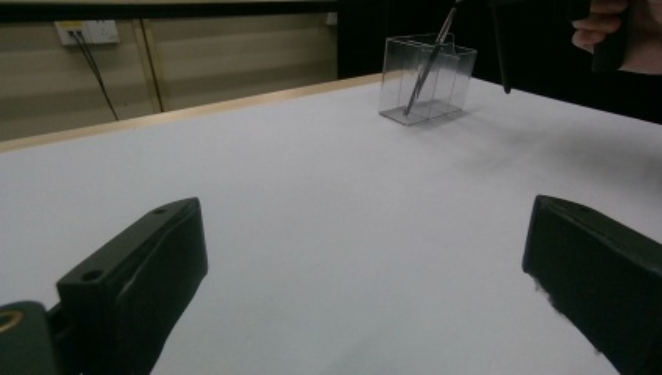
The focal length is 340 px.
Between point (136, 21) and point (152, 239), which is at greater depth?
point (136, 21)
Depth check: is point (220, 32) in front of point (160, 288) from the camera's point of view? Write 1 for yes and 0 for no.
0
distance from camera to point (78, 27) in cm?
110.9 cm
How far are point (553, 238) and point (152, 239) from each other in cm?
9.0 cm
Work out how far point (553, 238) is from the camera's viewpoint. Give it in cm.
7.8 cm
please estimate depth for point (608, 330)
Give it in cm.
6.6 cm
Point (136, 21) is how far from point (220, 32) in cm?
32.5 cm
